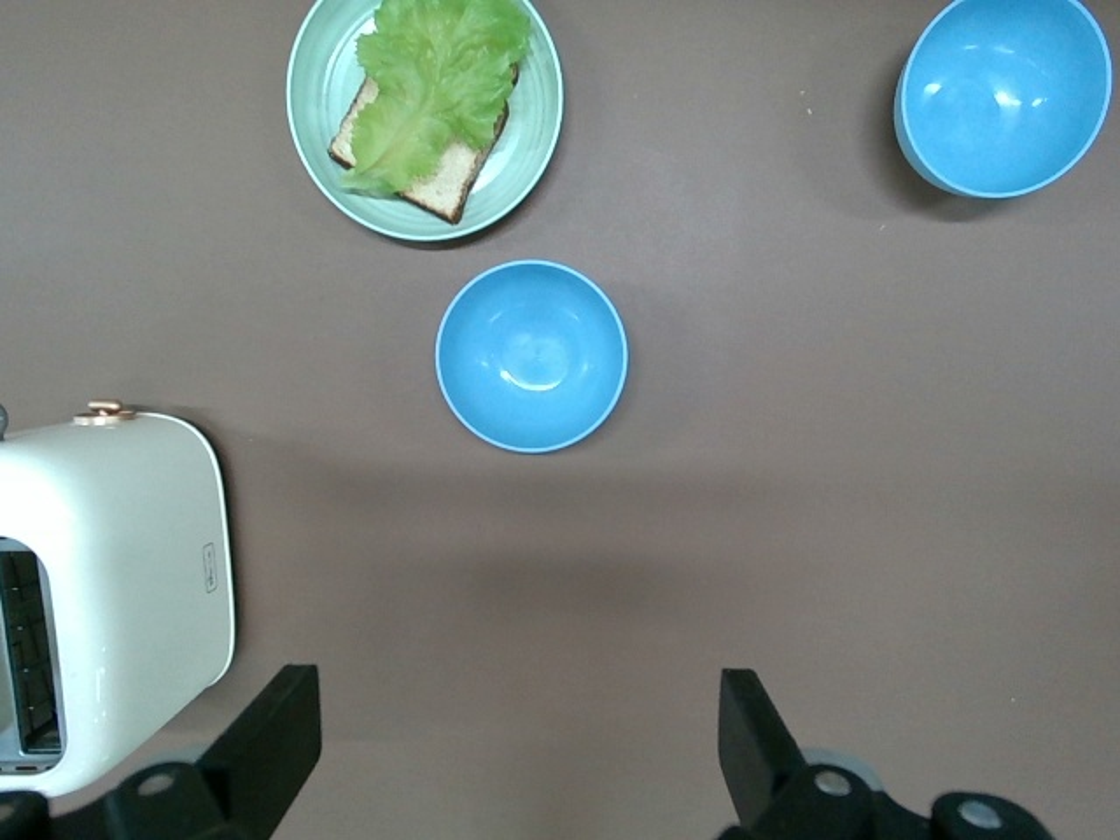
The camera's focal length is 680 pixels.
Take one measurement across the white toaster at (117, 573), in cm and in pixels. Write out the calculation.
True size ≈ 25.3 cm
Opposite edges: (117, 403), (117, 763)
Size in pixels = 763 - 403 = 360 px
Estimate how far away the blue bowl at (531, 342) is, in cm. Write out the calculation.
True size ≈ 13.6 cm
Opposite edges: (532, 261), (532, 452)
Size in pixels = 452 - 261 = 191 px
Distance from the camera = focal length * true size / size in pixels = 680 * 13.6 / 191 = 48.4 cm
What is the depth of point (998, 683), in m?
0.548
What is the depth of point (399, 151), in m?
0.482
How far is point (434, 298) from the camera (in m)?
0.525
